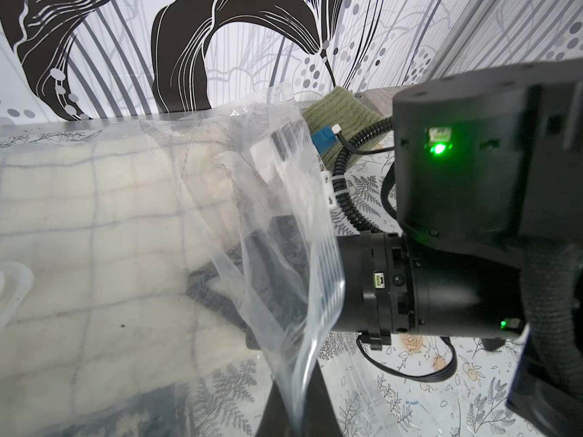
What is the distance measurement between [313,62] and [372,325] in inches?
15.95

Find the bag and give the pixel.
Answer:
(281,170)

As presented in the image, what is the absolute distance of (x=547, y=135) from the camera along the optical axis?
7.2cm

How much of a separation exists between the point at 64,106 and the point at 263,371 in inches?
14.78

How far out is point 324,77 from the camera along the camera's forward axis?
43.9 cm

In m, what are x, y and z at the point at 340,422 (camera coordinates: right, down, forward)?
(0.044, 0.169, 0.217)

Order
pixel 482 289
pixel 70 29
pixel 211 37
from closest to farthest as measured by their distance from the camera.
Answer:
pixel 482 289
pixel 70 29
pixel 211 37

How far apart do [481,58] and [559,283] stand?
22.20 inches

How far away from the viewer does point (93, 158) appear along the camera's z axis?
0.286 m

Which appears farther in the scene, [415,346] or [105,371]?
[415,346]

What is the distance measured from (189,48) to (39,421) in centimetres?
37.2

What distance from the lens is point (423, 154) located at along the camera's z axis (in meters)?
0.090

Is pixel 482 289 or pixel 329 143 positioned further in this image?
pixel 329 143

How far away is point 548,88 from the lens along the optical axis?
6.8cm

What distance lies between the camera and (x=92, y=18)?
0.263m

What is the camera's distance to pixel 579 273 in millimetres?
82

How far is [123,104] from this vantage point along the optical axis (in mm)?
336

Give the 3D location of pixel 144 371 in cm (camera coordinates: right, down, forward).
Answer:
(-12.1, 11.8, 20.4)
